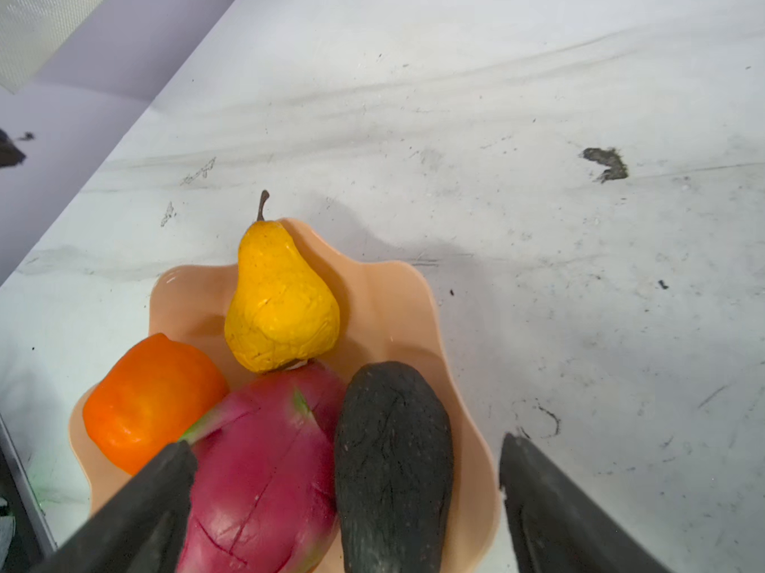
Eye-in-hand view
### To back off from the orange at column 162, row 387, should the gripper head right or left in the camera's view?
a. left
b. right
b.

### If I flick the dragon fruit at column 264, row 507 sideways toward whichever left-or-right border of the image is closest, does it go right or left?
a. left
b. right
a.

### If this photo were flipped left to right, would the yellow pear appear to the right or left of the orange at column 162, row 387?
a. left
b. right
a.

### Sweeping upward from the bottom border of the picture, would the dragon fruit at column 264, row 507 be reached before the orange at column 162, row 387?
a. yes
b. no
a.

